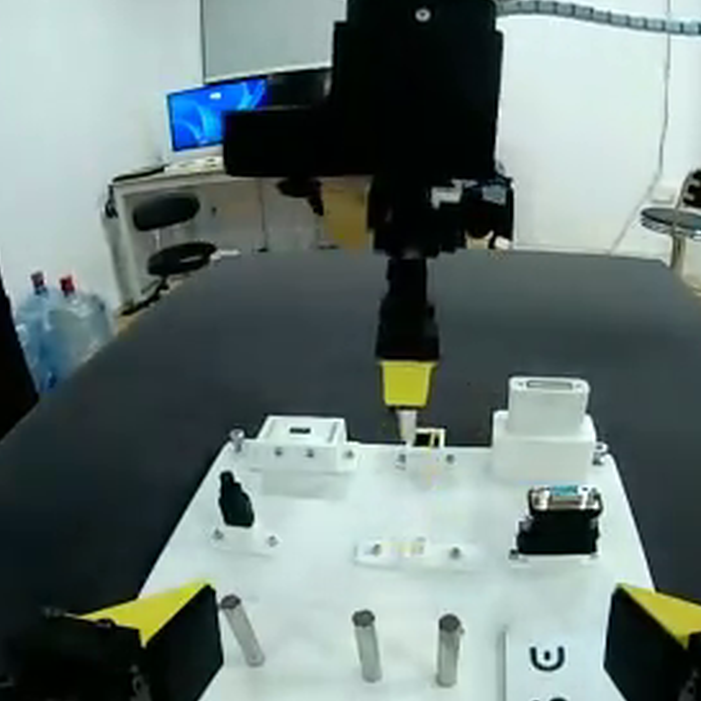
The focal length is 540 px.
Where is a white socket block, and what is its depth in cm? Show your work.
Location: (548, 406)
Edge pixels: (509, 406), (586, 406)
Size in pixels = 586 − 509 = 77 px
Actual size ≈ 4.4 cm
Depth = focal length × actual size ÷ size in pixels = 540 × 4.4 ÷ 77 = 30.9 cm
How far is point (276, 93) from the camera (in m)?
2.837
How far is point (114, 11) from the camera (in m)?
1.956
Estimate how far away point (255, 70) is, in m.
2.834
